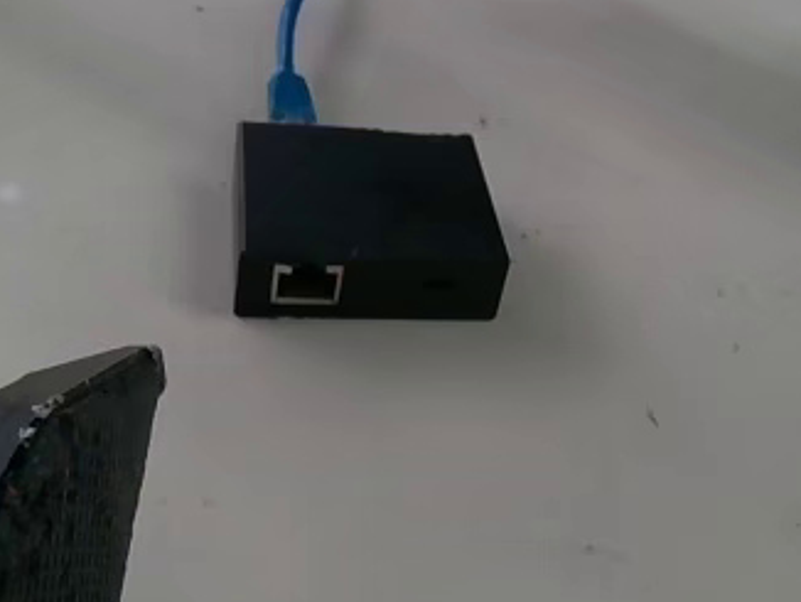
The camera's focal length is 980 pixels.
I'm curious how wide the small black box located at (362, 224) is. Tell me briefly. Around 51 mm, I'd say.
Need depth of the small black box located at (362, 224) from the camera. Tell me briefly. The small black box located at (362, 224) sits about 185 mm away.
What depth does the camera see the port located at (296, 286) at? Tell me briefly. I'd say 182 mm.
